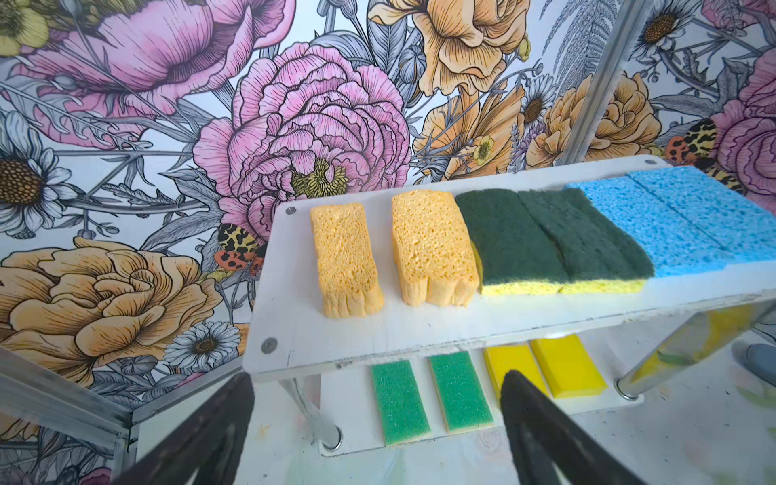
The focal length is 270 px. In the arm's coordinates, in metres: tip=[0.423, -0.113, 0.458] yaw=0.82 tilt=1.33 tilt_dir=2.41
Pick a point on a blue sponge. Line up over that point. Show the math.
Blue sponge: at (683, 251)
Going straight down, the gripper lands at: (390, 465)
Error right in the picture ~ 0.257 m
Error up in the picture ~ 0.126 m
Picture right, in the arm's axes = (cos(yaw), sin(yaw)) = (cos(0.82), sin(0.82)) = (0.682, 0.731)
Picture up, in the arm's axes = (-sin(yaw), cos(yaw)) = (-0.731, 0.682)
Move = error right * picture right + error up * picture up = 0.257 * (0.682, 0.731) + 0.126 * (-0.731, 0.682) = (0.083, 0.274) m
New position = tip + move = (0.423, -0.113) + (0.083, 0.274) = (0.506, 0.161) m
Length of the move = sqrt(0.083**2 + 0.274**2) = 0.286 m
Lined up before moving (within 0.02 m)? 0.286 >= 0.02, so no
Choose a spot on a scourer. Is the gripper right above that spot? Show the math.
Scourer: at (400, 405)
Going straight down, the gripper lands at: (390, 465)
Error right in the picture ~ 0.007 m
Error up in the picture ~ 0.117 m
Picture right, in the arm's axes = (cos(yaw), sin(yaw)) = (cos(0.82), sin(0.82)) = (0.682, 0.731)
Picture up, in the arm's axes = (-sin(yaw), cos(yaw)) = (-0.731, 0.682)
Move = error right * picture right + error up * picture up = 0.007 * (0.682, 0.731) + 0.117 * (-0.731, 0.682) = (-0.081, 0.085) m
New position = tip + move = (0.423, -0.113) + (-0.081, 0.085) = (0.342, -0.028) m
Length of the move = sqrt((-0.081)**2 + 0.085**2) = 0.117 m
Lined up (within 0.02 m)? 0.117 >= 0.02, so no
